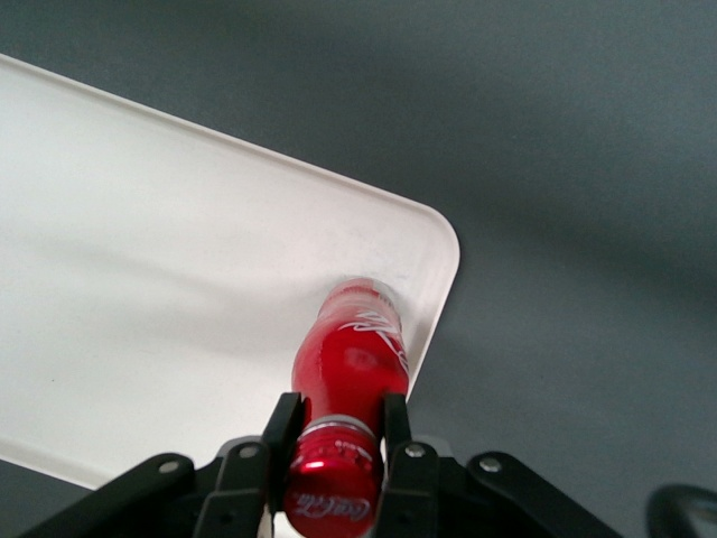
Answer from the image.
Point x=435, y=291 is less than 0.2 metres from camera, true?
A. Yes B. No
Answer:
B
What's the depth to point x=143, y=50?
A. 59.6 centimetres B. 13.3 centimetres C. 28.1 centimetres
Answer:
C
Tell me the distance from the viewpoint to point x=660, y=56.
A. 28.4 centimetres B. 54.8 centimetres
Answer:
A
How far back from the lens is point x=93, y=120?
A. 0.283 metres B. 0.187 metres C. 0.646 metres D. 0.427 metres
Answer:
A
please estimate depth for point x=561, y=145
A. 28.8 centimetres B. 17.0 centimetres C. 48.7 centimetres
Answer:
A
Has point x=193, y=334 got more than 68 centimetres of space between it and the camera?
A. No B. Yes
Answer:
A
